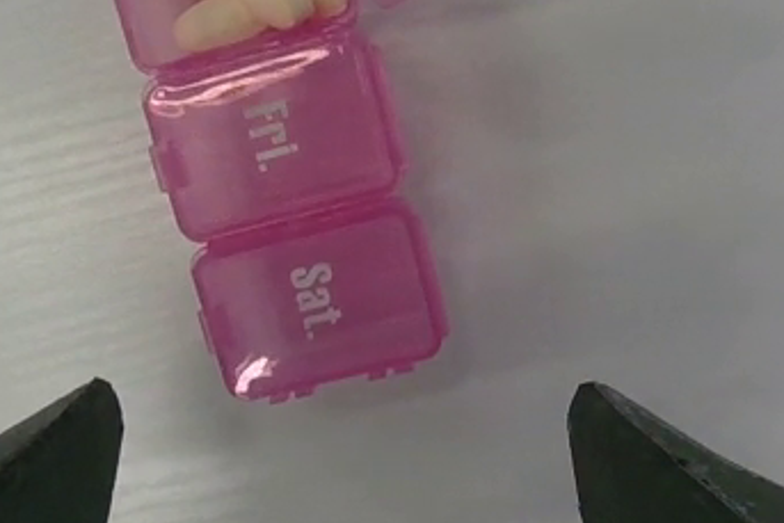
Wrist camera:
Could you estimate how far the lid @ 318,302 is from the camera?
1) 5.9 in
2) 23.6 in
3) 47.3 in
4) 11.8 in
1
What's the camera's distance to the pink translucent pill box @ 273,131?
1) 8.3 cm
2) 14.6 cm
2
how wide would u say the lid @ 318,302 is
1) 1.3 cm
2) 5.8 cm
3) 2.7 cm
3
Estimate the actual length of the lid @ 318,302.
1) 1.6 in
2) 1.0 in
1
